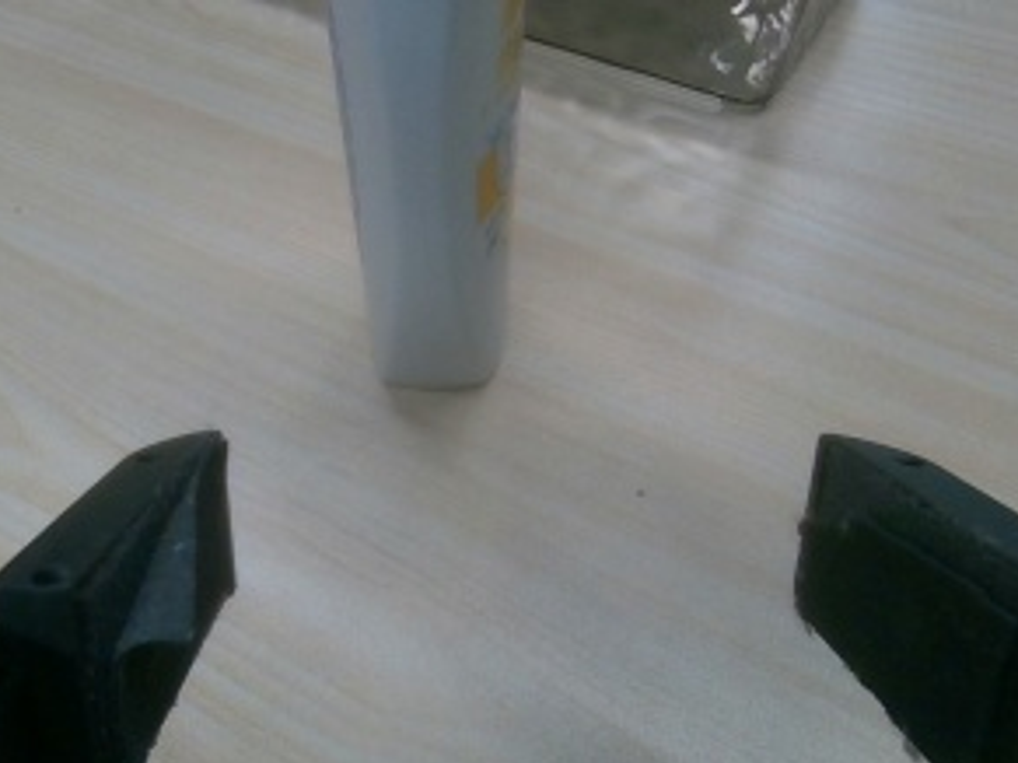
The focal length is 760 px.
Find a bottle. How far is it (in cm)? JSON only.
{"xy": [425, 54], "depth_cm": 12.2}
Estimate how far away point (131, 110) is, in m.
0.264
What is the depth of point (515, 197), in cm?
23.2
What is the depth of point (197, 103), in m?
0.266
